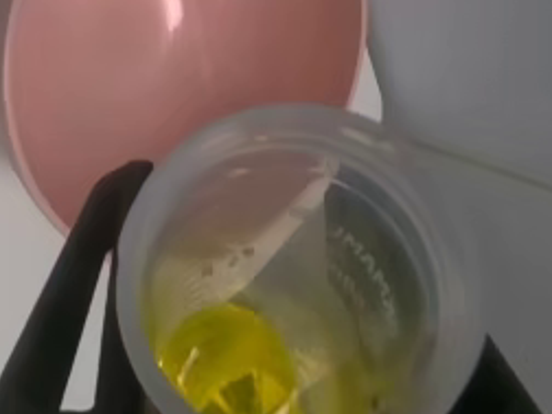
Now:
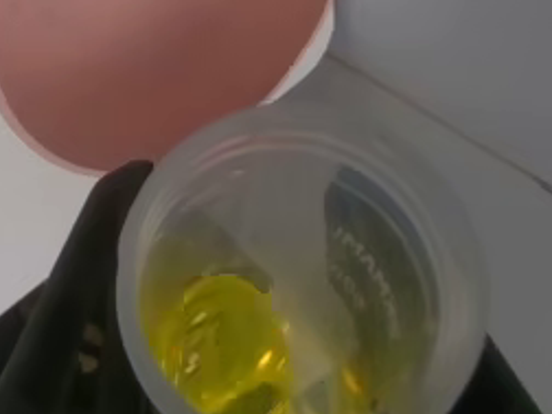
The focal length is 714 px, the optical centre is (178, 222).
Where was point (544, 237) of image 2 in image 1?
out of view
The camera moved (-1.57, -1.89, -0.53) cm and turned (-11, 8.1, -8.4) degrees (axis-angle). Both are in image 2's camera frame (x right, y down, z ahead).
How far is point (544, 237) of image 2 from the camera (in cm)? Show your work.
In image 1: out of view, so can't triangulate
Estimated depth ≈ 38.5 cm
